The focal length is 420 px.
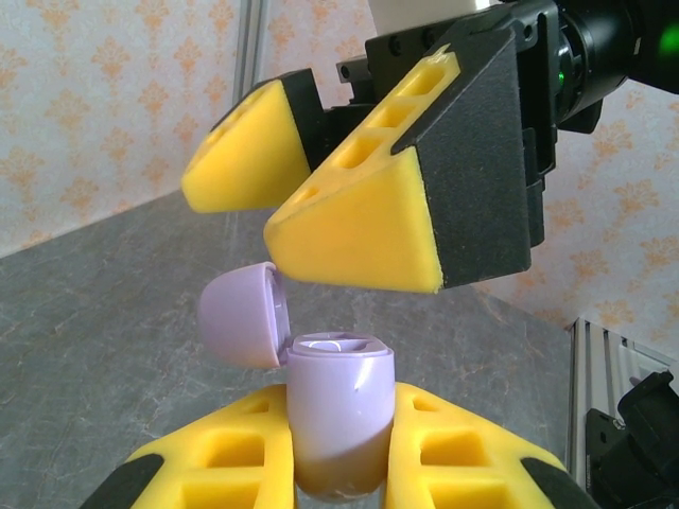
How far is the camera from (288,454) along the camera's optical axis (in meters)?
0.063

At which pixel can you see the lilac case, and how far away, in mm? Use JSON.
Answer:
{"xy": [335, 414], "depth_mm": 68}

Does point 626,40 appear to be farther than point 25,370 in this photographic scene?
No

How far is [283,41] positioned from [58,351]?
0.616 metres

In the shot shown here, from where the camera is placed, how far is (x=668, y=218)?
592mm

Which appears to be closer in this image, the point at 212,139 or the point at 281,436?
the point at 281,436

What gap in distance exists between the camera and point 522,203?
10.1 cm

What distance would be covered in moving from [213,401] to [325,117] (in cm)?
34.4

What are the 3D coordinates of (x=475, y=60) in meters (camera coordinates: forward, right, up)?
(0.088, 0.030, 0.041)

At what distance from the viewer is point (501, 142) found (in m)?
0.092

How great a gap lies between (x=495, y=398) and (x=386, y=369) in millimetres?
511

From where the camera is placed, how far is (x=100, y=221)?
632 mm

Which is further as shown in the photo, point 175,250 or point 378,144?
point 175,250

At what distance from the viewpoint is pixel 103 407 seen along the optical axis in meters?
0.397

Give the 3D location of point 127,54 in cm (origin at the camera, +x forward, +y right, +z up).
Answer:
(59.2, -29.6, 28.8)

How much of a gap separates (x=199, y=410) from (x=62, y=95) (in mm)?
441

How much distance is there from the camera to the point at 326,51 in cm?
72.5

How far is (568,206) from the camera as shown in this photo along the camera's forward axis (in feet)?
2.121
